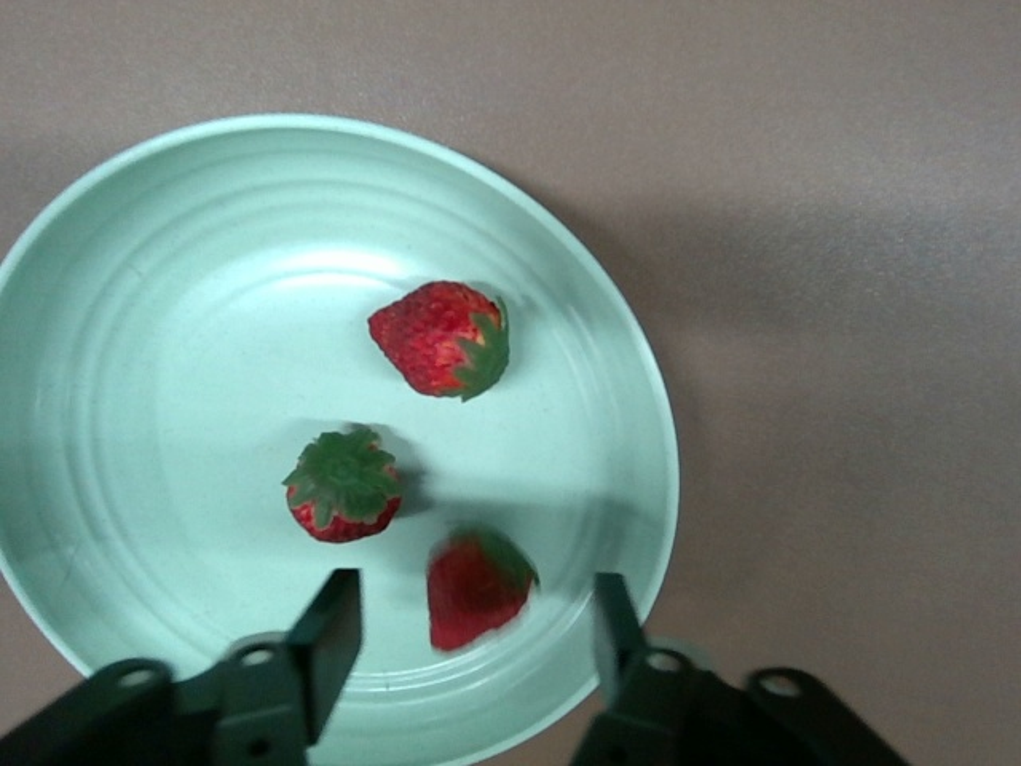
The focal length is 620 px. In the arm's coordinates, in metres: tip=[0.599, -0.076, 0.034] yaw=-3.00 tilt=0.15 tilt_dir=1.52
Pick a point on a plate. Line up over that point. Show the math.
Plate: pixel (142, 288)
Spot straight below the gripper: (481, 594)
Offset right in the picture ≈ -0.096 m
Offset up in the picture ≈ 0.087 m
Picture right, in the arm's axes = (cos(yaw), sin(yaw)) = (cos(-3.00), sin(-3.00)) = (-0.990, -0.141)
Picture up, in the arm's axes = (-sin(yaw), cos(yaw)) = (0.141, -0.990)
Move = offset right × picture right + offset up × picture up = -0.096 × (-0.990, -0.141) + 0.087 × (0.141, -0.990) = (0.107, -0.073) m
New position = tip + move = (0.599, -0.076) + (0.107, -0.073) = (0.706, -0.149) m
Length of the move = √(0.107² + (-0.073)²) = 0.130 m
Already lined up (within 0.02 m)? 0.130 ≥ 0.02, so no
